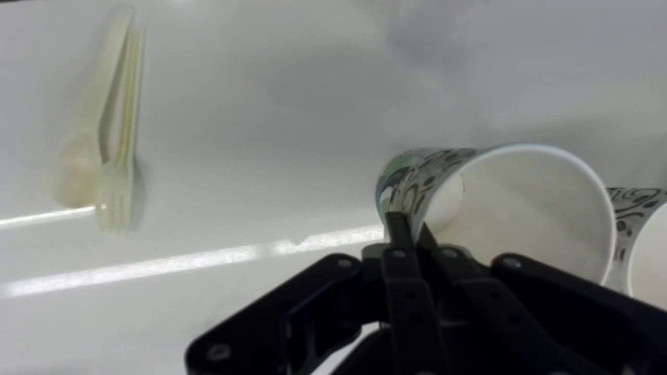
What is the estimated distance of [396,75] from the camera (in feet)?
0.962

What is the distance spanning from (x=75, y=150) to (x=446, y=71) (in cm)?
27.8

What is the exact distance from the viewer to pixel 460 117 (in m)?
0.301

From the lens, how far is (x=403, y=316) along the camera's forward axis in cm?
9.0

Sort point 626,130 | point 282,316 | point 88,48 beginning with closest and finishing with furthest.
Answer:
point 282,316, point 88,48, point 626,130

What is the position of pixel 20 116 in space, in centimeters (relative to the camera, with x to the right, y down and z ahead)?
(-22.4, -5.2, 27.2)

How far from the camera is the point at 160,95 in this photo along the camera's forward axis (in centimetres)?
28.0

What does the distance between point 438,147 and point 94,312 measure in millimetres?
297

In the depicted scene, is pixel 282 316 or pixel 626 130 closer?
pixel 282 316

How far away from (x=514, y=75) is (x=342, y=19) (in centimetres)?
14.1

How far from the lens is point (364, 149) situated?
0.298 meters

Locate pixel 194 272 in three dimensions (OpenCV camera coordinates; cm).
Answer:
(-11.0, 6.5, 29.8)

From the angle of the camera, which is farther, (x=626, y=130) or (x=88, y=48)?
(x=626, y=130)

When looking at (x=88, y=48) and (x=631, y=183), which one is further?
(x=631, y=183)

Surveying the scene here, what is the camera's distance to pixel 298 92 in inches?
11.37

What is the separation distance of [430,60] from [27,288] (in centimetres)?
35.1

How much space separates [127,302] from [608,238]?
12.36 inches

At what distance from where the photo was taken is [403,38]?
11.44 inches

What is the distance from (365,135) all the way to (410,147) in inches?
1.48

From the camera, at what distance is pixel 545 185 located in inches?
6.72

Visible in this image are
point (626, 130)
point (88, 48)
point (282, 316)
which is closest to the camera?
point (282, 316)

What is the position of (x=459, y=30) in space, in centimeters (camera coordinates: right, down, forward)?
(9.5, -12.2, 29.3)

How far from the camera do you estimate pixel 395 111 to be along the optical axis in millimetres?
296
